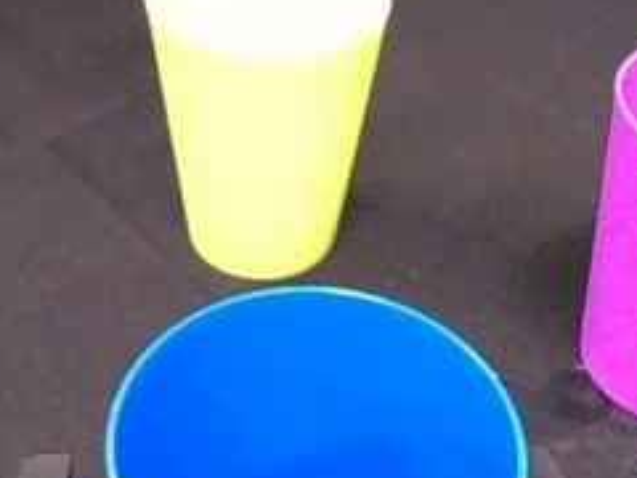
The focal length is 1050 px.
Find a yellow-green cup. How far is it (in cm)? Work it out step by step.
Pixel: (266, 22)
Opposite edges: (161, 82), (360, 129)
Size in pixels = sqrt((360 - 161)^2 + (129 - 82)^2) = 204 px
Real size ≈ 5.3 cm
Distance = focal length * real size / size in pixels = 1050 * 5.3 / 204 = 27.3 cm
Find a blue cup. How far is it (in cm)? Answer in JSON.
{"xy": [319, 455], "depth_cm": 20.6}
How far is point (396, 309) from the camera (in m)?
0.18
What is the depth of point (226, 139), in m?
0.27
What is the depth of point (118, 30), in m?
0.42
